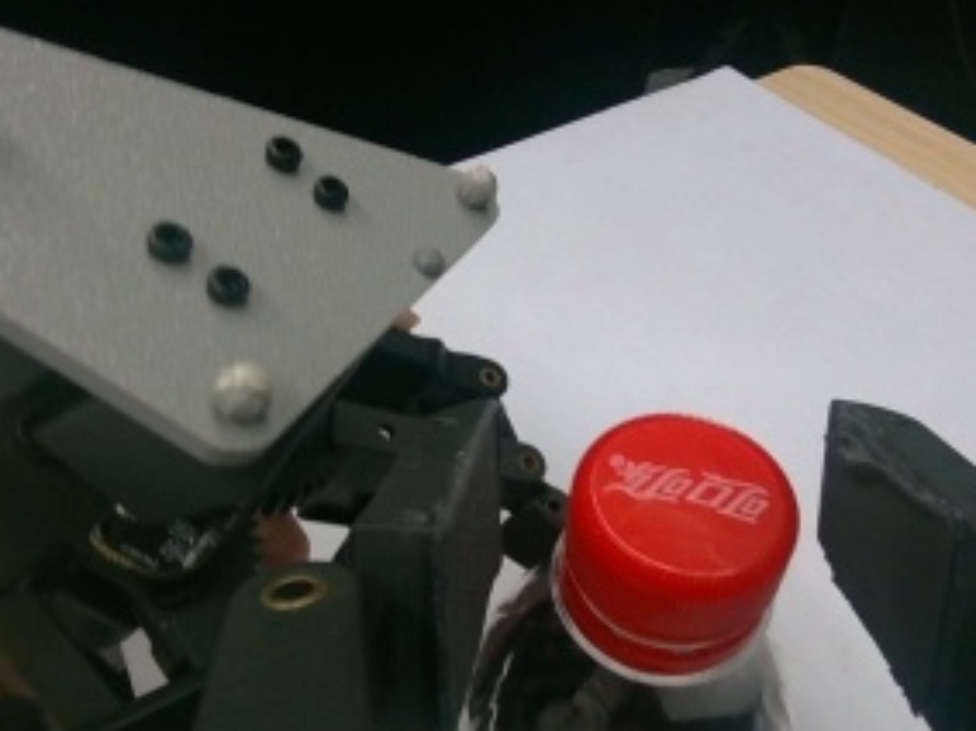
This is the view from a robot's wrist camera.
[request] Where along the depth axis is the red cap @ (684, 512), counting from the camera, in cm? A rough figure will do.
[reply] about 11 cm
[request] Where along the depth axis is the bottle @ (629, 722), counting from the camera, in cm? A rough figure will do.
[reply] about 12 cm
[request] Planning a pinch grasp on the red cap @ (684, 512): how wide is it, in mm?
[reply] about 30 mm
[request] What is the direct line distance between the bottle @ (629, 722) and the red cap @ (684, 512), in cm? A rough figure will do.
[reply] about 4 cm
